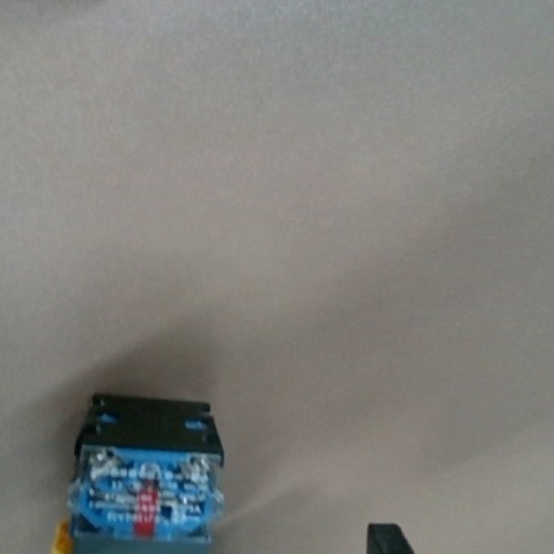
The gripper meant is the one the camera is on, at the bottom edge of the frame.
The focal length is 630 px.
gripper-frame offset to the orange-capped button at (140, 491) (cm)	1.0 to the left; 1.8 up; 1.2 back
